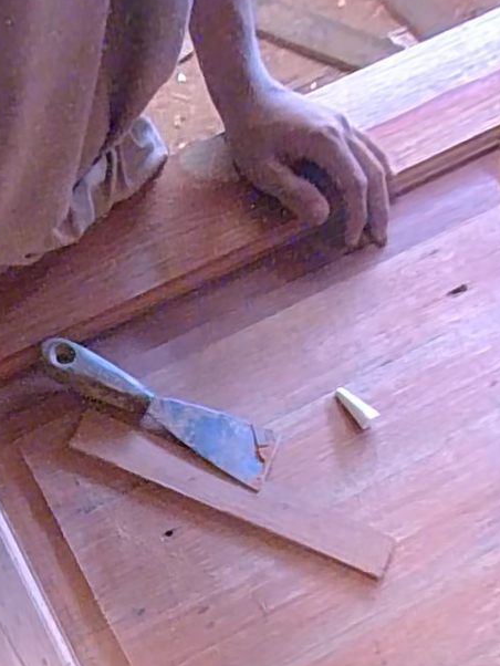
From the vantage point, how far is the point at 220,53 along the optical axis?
55.0 cm

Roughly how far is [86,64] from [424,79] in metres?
0.386

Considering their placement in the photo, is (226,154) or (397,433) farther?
(226,154)

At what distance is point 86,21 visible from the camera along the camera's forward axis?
31.5 centimetres

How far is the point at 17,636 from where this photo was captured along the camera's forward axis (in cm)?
34.9

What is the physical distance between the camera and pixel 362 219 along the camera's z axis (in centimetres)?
53.7

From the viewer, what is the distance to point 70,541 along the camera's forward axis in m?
0.398

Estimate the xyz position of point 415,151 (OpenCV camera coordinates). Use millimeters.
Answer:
(124, -132, 608)

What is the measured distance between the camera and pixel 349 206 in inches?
20.96

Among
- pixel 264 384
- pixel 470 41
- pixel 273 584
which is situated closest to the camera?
pixel 273 584

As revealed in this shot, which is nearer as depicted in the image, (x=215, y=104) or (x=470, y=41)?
(x=215, y=104)

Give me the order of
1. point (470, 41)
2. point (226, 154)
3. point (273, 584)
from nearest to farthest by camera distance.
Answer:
point (273, 584)
point (226, 154)
point (470, 41)

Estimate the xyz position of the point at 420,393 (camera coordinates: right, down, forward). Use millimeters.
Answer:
(122, 53, 504)

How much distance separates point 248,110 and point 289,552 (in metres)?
0.335

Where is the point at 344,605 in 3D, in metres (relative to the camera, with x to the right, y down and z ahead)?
(0.065, 0.186, 0.412)

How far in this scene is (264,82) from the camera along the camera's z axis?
54.5 cm

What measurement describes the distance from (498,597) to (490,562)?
0.025 m

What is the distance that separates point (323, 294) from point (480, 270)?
0.407 feet

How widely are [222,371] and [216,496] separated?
98 mm

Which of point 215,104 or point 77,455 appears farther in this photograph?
point 215,104

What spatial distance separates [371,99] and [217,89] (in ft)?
0.473

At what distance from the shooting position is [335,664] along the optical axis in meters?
0.393

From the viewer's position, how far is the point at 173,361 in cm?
47.9
